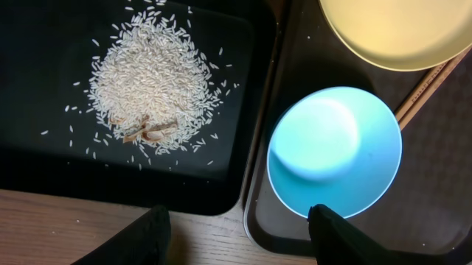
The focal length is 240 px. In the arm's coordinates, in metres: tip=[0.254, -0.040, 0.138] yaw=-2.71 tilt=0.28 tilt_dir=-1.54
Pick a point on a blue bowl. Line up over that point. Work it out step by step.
Blue bowl: pixel (335, 154)
Where the gripper would land: (220, 138)
Gap right in the image ~ 0.121 m
Gap up in the image ~ -0.019 m
Image right, in the arm's axes = (cos(yaw), sin(yaw)) = (cos(-2.71), sin(-2.71)) = (-0.908, -0.418)
Image up, in the arm's axes = (-sin(yaw), cos(yaw)) = (0.418, -0.908)
Move = gap right * image right + gap up * image up = 0.121 * (-0.908, -0.418) + (-0.019) * (0.418, -0.908) = (-0.118, -0.033) m
Goal = tip + move = (0.254, -0.040) + (-0.118, -0.033) = (0.136, -0.073) m
Length of the move = sqrt((-0.118)**2 + (-0.033)**2) = 0.123 m
Lined up before moving (within 0.02 m)? 0.123 >= 0.02, so no
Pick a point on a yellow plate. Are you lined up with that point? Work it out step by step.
Yellow plate: pixel (405, 34)
Where the gripper would land: (220, 138)
Gap right in the image ~ 0.182 m
Gap up in the image ~ 0.103 m
Image right, in the arm's axes = (cos(yaw), sin(yaw)) = (cos(-2.71), sin(-2.71)) = (-0.908, -0.418)
Image up, in the arm's axes = (-sin(yaw), cos(yaw)) = (0.418, -0.908)
Move = gap right * image right + gap up * image up = 0.182 * (-0.908, -0.418) + 0.103 * (0.418, -0.908) = (-0.122, -0.170) m
Goal = tip + move = (0.254, -0.040) + (-0.122, -0.170) = (0.132, -0.210) m
Length of the move = sqrt((-0.122)**2 + (-0.170)**2) = 0.209 m
Lined up (within 0.02 m)? 0.209 >= 0.02, so no
